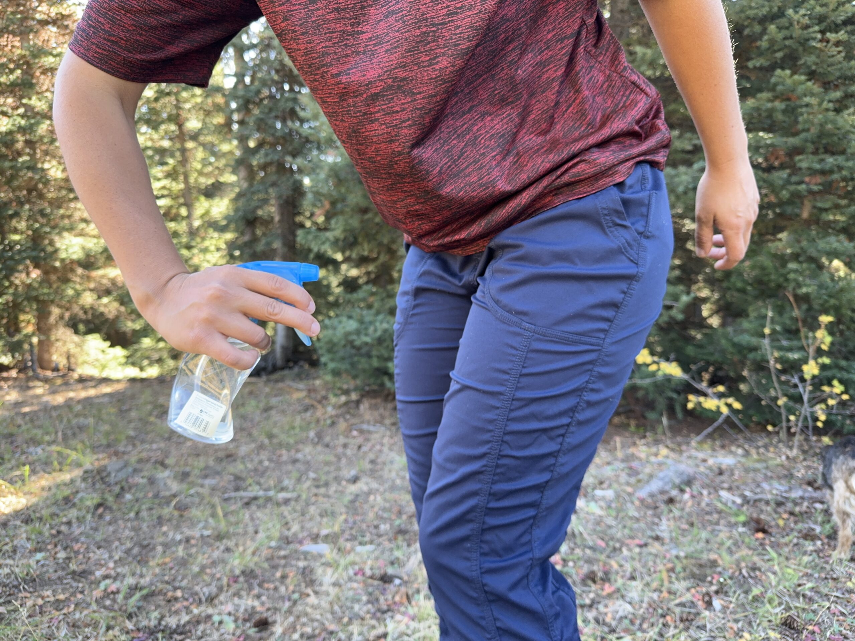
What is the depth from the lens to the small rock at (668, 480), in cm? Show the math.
Edges: (635, 494), (692, 470)
True size parallel to the image plane ≈ 35.9 cm
Size in the image = √((692 - 635)² + (494 - 470)²) = 62 px
Focal length ≈ 590 px
Distance from the camera = focal length × true size / size in the image = 590 × 35.9 / 62 = 341.6 cm
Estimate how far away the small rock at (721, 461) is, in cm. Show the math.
Edges: (709, 459), (737, 461)
True size parallel to the image plane ≈ 17.6 cm
Size in the image = √((737 - 709)² + (461 - 459)²) = 28 px
Distance from the camera = focal length × true size / size in the image = 590 × 17.6 / 28 = 370.9 cm
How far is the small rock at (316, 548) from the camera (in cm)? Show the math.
Edges: (300, 547), (329, 551)
True size parallel to the image plane ≈ 14.3 cm
Size in the image = √((329 - 300)² + (551 - 547)²) = 29 px
Distance from the camera = focal length × true size / size in the image = 590 × 14.3 / 29 = 290.9 cm
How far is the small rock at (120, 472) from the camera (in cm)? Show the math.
Edges: (106, 470), (132, 470)
True size parallel to the image plane ≈ 16.0 cm
Size in the image = 132 - 106 = 26 px
Distance from the camera = focal length × true size / size in the image = 590 × 16.0 / 26 = 363.1 cm
